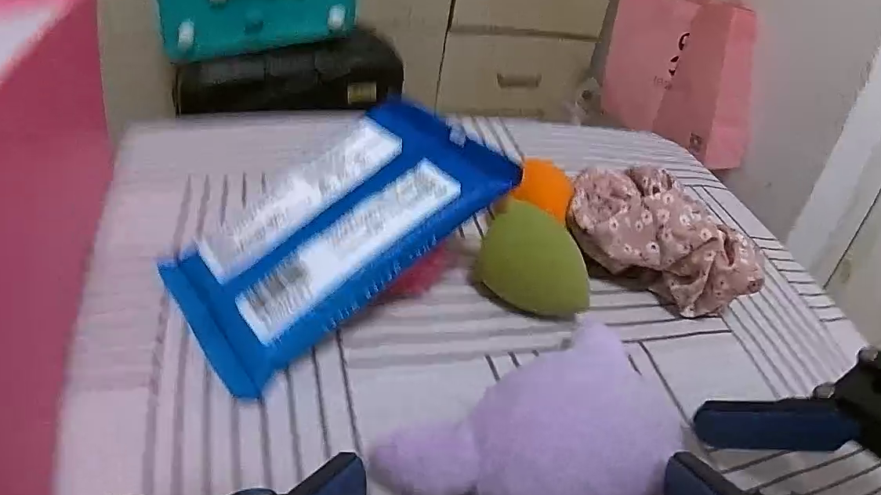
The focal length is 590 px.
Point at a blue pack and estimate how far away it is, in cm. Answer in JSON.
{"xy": [277, 279], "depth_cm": 20.0}
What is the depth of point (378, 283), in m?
0.207
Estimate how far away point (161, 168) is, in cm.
27.6
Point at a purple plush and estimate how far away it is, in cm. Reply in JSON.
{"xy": [564, 449], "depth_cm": 15.7}
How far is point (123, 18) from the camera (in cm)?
73.0
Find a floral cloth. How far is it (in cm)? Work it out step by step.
Position in the image: (629, 218)
Edge pixels: (575, 178), (744, 294)
Size in the image = √((744 - 575)² + (294 - 178)²) = 205 px
Real size ≈ 9.4 cm
Depth = focal length × real size / size in the image = 590 × 9.4 / 205 = 27.1 cm
